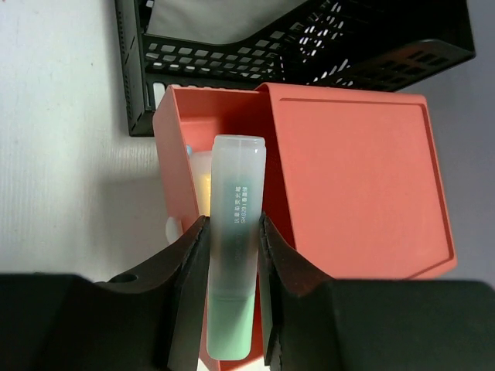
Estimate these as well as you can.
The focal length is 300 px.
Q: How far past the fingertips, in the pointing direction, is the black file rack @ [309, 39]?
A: 31.3 cm
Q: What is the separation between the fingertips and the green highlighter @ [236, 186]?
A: 2.6 cm
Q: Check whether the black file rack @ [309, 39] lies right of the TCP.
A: yes
